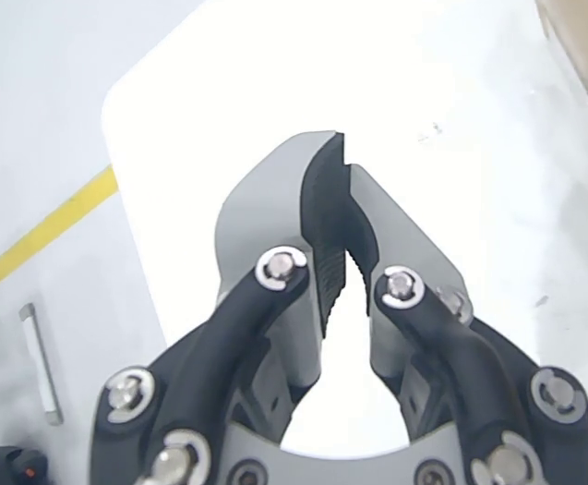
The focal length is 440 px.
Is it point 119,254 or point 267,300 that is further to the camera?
point 119,254

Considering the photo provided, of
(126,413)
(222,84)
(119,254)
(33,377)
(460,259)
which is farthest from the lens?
(33,377)

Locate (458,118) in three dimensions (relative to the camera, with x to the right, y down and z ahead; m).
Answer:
(0.142, -0.105, 0.360)

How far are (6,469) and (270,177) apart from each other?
7.502 ft

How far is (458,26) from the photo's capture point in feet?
1.135

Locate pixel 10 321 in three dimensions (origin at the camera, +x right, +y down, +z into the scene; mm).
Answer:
(-1233, 336, 2101)

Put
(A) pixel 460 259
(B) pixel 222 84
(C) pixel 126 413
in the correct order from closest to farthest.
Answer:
(C) pixel 126 413 < (A) pixel 460 259 < (B) pixel 222 84

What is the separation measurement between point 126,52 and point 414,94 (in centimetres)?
144.4

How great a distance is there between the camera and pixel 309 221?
96 millimetres

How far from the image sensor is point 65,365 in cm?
189.1

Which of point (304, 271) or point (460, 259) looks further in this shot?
point (460, 259)

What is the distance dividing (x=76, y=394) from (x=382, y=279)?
2.049 m

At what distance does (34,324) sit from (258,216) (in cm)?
216.9

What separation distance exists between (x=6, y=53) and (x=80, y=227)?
0.937m

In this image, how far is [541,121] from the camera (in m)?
0.323

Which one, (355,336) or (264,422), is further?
(355,336)

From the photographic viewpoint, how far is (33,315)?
1980 mm

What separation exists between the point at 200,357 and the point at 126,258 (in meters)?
1.643

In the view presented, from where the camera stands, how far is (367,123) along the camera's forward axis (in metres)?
0.407

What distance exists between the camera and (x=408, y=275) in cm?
8.6

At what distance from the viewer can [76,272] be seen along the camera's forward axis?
179.6cm

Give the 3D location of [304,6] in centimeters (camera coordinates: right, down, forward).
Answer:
(0.8, -24.1, 42.6)

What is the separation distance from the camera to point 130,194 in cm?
59.9
